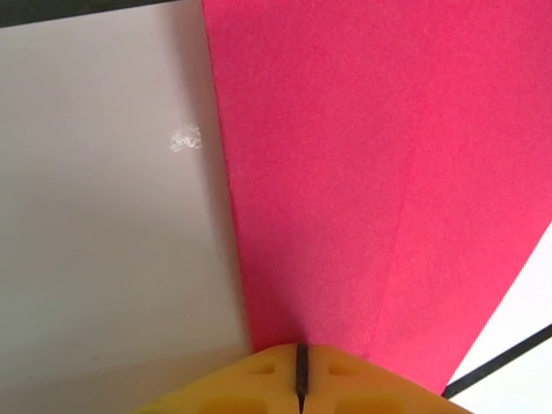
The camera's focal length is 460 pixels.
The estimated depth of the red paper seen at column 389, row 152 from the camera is 88 mm.
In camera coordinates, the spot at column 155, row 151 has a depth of 72 mm.
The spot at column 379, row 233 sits 90 mm from the camera.
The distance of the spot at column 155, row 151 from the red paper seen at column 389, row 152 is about 43 mm.
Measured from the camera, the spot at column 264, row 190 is 78 mm away.
